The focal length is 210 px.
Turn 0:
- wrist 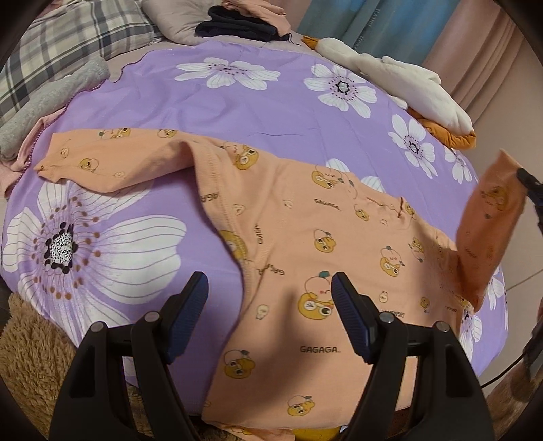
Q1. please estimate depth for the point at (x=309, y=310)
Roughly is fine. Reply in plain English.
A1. Estimated at 0.16 metres.

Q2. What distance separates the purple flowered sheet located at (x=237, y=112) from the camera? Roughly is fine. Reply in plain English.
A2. The purple flowered sheet located at (x=237, y=112) sits about 0.29 metres away.

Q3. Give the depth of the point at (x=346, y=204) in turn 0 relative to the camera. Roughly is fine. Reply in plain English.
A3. Approximately 0.25 metres.

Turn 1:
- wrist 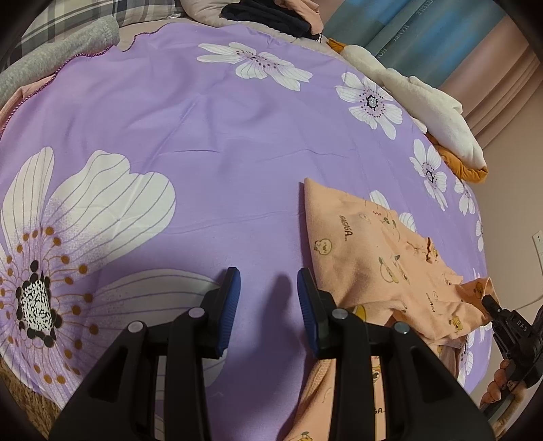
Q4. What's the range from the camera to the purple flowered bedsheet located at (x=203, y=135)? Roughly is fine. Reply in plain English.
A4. 0.17 metres.

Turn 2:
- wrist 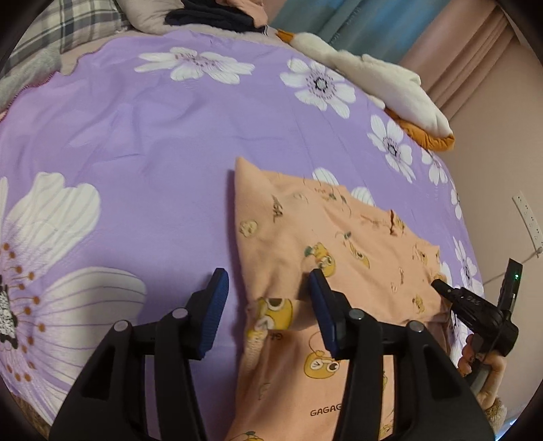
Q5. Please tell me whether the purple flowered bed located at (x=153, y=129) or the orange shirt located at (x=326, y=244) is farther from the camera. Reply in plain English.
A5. It would be the purple flowered bed.

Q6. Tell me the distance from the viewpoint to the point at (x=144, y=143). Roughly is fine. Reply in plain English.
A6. Depth: 0.16 metres.

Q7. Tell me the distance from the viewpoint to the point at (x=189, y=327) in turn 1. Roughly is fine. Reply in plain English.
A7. Close to 0.07 metres.

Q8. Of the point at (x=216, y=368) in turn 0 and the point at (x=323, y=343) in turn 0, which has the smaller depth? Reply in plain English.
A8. Pretty sure it's the point at (x=216, y=368) in turn 0.

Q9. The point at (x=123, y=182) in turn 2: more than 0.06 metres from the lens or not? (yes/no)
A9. yes

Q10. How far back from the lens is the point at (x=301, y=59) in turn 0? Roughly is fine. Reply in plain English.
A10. 0.49 metres.

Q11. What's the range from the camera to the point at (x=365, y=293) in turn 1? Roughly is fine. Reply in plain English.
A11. 0.12 metres.

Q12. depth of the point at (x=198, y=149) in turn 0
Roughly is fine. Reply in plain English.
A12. The camera is 0.14 metres from the point at (x=198, y=149) in turn 0.

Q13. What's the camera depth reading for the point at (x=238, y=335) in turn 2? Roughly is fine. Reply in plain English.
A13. Somewhere near 0.11 metres.

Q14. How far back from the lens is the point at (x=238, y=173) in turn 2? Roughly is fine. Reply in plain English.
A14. It's about 0.17 metres away.

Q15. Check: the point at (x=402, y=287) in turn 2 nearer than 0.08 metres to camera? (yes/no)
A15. no

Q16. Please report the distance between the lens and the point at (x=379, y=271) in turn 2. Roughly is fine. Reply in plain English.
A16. It's 0.18 metres away.

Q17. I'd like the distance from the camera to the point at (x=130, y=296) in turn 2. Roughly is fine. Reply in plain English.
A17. 0.09 metres from the camera.

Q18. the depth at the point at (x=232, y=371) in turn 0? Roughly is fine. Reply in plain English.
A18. 0.12 metres, roughly.

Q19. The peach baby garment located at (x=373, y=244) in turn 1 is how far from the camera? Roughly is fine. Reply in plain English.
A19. It's 0.15 metres away.

